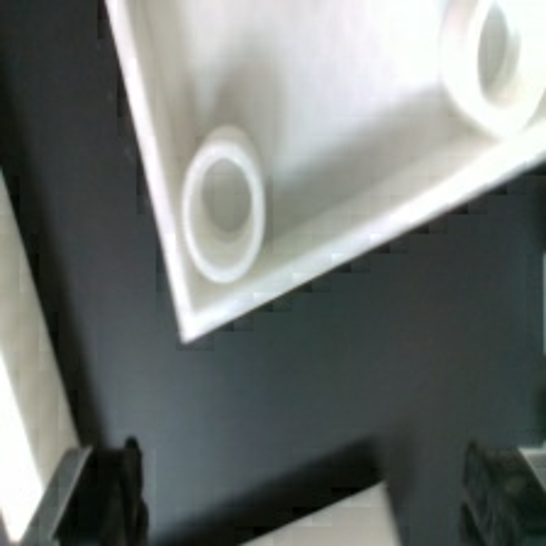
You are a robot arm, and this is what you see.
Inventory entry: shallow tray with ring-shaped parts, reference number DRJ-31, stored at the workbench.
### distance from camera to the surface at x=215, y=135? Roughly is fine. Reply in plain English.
It's roughly 0.16 metres from the lens.

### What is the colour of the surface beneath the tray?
Dark grey

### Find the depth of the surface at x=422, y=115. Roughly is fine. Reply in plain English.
About 0.17 metres from the camera.

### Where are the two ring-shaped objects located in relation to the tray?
Inside the tray

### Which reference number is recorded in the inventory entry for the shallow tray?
DRJ-31

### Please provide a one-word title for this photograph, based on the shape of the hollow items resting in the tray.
Rings

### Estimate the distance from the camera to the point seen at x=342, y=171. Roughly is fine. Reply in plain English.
0.18 metres from the camera.

